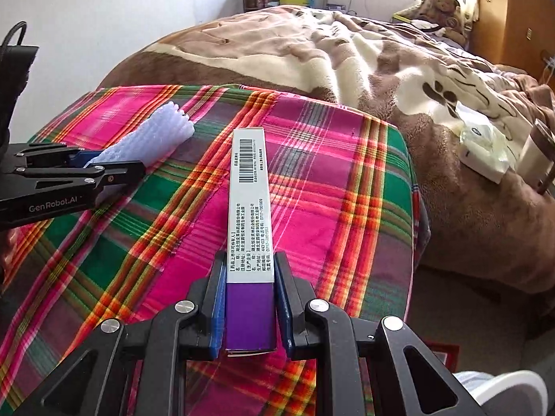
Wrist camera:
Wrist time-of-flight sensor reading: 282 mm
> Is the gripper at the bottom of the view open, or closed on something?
The gripper is closed on a long, narrow box.
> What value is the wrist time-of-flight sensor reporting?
The wrist time-of-flight sensor is reporting 282 mm.
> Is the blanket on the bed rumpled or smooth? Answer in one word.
Rumpled
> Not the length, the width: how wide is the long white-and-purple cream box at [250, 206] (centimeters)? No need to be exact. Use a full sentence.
A grasp on the long white-and-purple cream box at [250, 206] requires a jaw opening of about 2 centimetres.
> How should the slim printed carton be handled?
Grip gently to avoid crushing it.
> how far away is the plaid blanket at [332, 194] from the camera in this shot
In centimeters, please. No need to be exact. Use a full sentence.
Along the camera's viewing axis, the plaid blanket at [332, 194] is 18 centimetres out.
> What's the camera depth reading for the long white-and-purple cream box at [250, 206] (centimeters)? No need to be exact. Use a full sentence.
Looking through the camera, the long white-and-purple cream box at [250, 206] is about 12 centimetres away.
